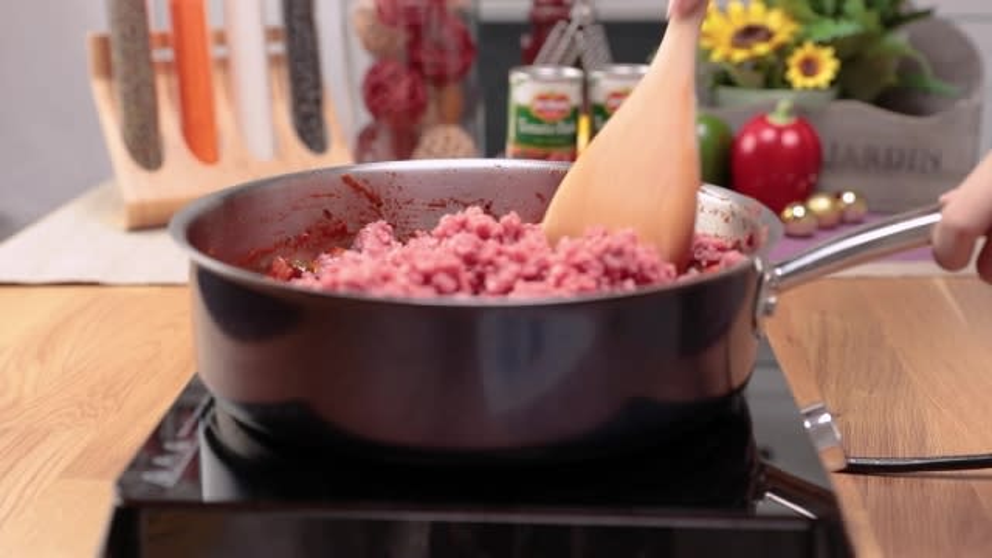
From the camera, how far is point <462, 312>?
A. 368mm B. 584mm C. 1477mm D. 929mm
D. 929mm
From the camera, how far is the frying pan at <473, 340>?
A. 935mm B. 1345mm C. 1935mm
A. 935mm
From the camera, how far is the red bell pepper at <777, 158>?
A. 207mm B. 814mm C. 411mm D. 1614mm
D. 1614mm
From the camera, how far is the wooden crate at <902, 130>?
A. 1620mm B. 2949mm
A. 1620mm
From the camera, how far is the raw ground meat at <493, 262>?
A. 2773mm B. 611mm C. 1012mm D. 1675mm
C. 1012mm
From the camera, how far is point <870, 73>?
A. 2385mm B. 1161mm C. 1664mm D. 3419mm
C. 1664mm
